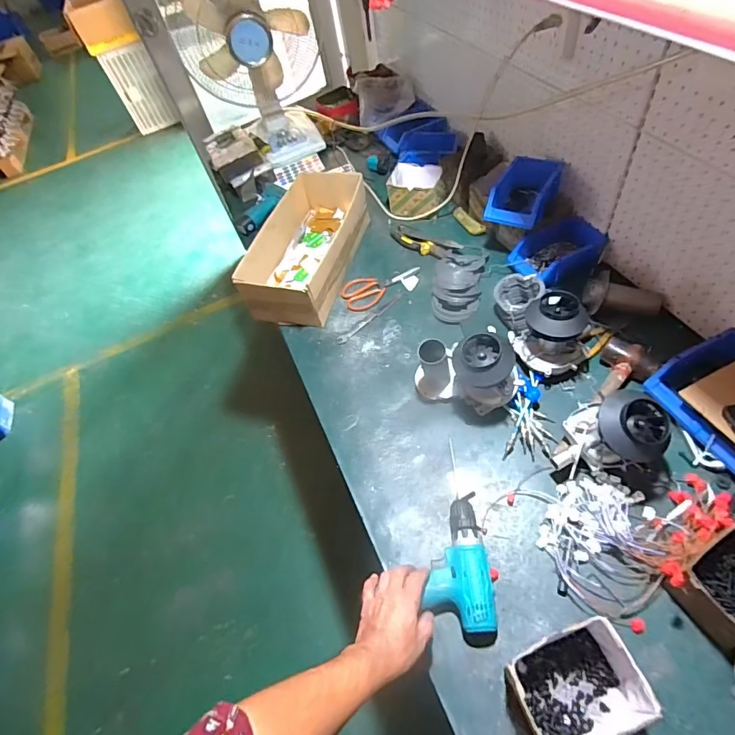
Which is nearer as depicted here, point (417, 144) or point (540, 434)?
point (540, 434)

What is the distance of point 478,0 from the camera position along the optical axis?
4.491 ft

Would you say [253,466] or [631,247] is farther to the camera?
[253,466]

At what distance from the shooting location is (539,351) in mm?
872

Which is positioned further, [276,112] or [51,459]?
[51,459]

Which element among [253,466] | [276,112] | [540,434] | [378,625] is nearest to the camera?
[378,625]

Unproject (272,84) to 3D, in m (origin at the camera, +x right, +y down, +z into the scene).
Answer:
(-0.303, -0.903, 1.389)

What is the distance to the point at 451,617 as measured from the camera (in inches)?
27.86

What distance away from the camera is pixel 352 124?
5.113ft

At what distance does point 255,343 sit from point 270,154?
2.666 feet

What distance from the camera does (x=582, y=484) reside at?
2.509ft

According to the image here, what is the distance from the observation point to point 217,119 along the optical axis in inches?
73.82

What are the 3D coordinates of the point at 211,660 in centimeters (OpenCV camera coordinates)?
(-45.5, 85.2, 134.5)

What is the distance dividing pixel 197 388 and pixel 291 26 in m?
1.395

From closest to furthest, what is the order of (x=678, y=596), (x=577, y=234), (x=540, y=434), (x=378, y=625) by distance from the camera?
(x=378, y=625), (x=678, y=596), (x=540, y=434), (x=577, y=234)

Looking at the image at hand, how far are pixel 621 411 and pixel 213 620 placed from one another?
133.5cm

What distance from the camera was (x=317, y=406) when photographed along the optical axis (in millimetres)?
946

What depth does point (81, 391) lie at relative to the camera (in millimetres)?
2051

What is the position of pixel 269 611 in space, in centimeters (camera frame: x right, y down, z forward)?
(-30.4, 75.4, 142.6)

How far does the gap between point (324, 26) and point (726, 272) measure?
184.5cm

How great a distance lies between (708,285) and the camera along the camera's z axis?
813 millimetres

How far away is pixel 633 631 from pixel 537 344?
0.475 m

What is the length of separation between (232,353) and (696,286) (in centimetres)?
169.2
